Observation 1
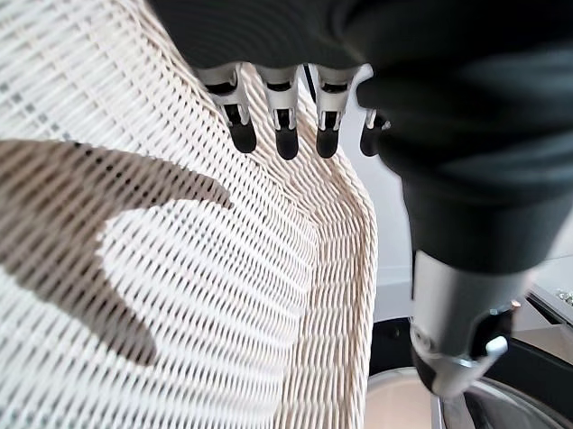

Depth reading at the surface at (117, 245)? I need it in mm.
139 mm.
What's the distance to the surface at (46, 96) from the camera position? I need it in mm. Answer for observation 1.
129 mm.
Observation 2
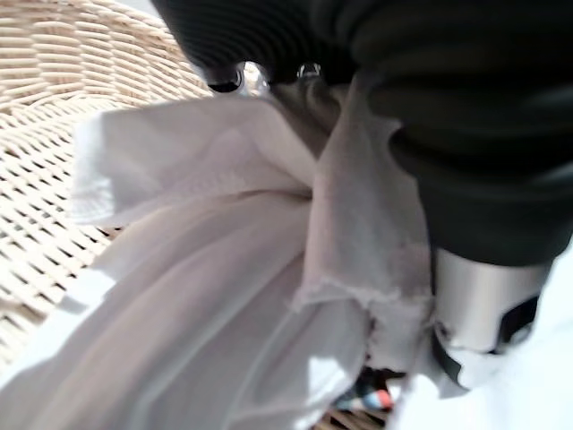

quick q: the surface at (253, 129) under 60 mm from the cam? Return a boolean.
False
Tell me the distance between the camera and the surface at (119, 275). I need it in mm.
102 mm.
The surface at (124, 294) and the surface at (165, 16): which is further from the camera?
The surface at (124, 294).
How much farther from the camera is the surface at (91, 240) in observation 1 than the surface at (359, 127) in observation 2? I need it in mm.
48 mm.
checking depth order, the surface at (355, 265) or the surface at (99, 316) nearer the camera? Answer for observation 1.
The surface at (99, 316).
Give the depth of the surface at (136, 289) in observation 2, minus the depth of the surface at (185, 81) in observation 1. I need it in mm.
-101 mm.
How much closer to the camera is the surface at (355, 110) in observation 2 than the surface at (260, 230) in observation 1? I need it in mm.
163 mm.
